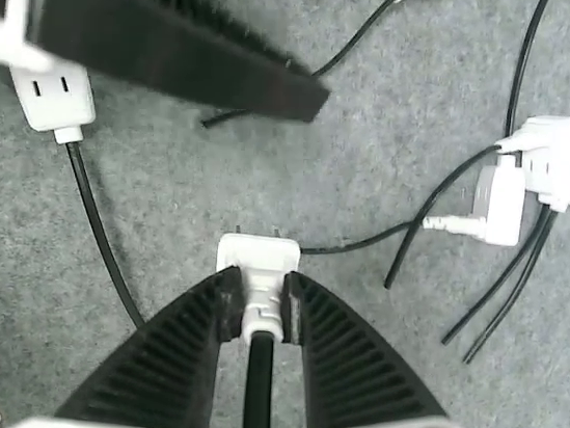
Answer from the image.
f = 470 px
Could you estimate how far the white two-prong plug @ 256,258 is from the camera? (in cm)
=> Approximately 14.8 cm
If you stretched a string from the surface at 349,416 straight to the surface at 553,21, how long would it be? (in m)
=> Approximately 0.313 m
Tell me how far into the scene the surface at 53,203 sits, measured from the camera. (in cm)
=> Approximately 24.8 cm
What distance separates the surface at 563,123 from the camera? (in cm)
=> Approximately 28.5 cm
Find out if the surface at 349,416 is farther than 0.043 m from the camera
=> Yes
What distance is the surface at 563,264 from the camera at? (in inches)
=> Approximately 13.8 in
